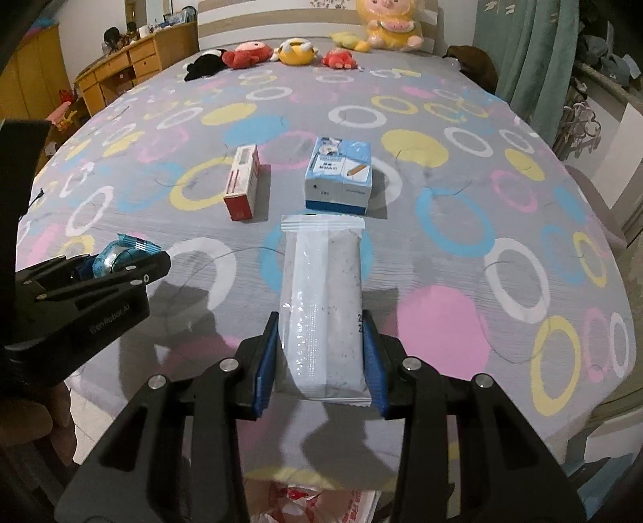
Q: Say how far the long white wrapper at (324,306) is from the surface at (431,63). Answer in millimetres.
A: As the crow flies, the long white wrapper at (324,306) to the surface at (431,63) is 1430 millimeters.
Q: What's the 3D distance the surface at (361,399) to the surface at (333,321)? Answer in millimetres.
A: The vector from the surface at (361,399) to the surface at (333,321) has a length of 38 millimeters.
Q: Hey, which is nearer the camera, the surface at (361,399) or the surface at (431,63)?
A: In this photo, of the surface at (361,399) and the surface at (431,63), the one closer to the camera is the surface at (361,399).
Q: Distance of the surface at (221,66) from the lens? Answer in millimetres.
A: In camera coordinates, the surface at (221,66) has a depth of 702 millimeters.
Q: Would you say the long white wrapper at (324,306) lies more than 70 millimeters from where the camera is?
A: Yes.
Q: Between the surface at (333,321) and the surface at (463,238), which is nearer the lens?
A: Of the surface at (463,238) and the surface at (333,321), the camera is closer to the surface at (333,321).
